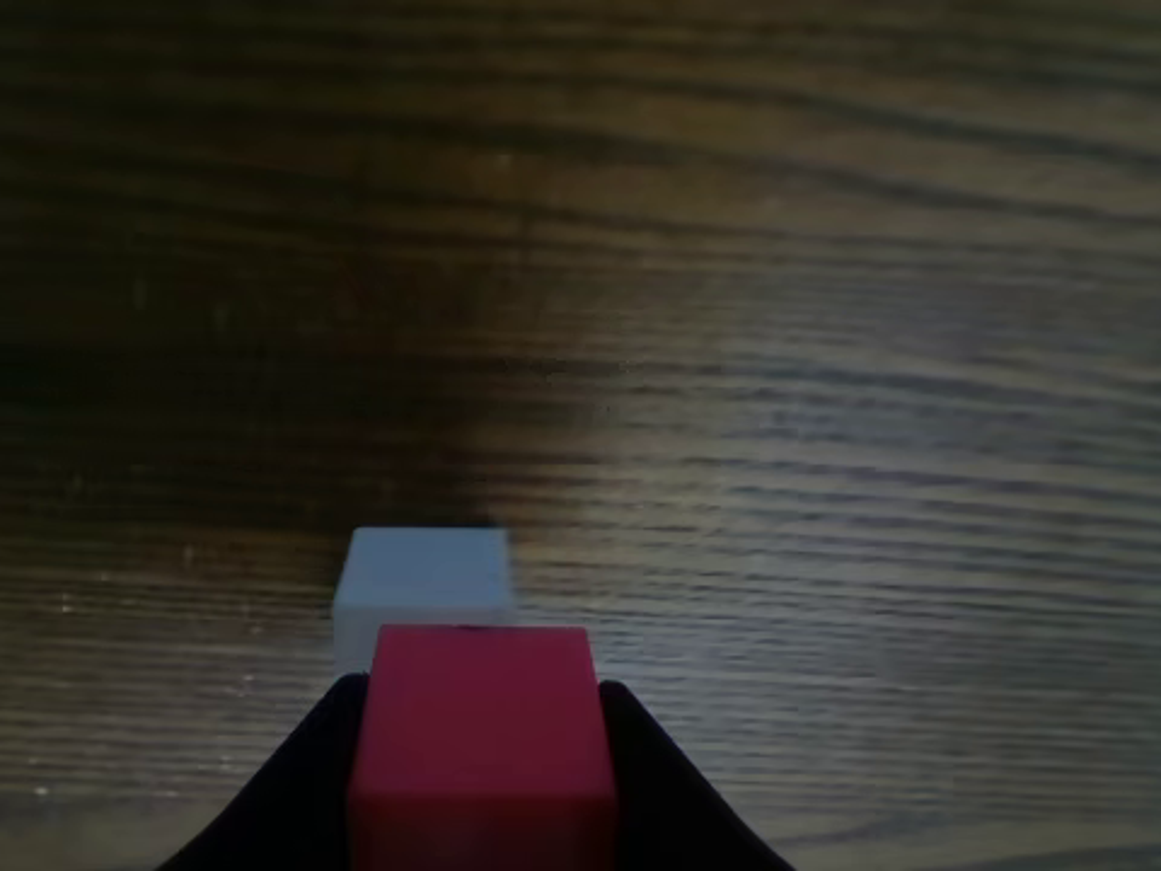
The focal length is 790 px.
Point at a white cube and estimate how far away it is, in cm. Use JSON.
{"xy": [424, 577], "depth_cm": 11.7}
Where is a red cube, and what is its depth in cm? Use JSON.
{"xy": [482, 710], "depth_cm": 8.3}
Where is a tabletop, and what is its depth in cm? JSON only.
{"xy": [927, 364], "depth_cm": 12.8}
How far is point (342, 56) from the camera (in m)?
0.11
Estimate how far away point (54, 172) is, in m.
0.12
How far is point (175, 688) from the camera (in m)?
0.14
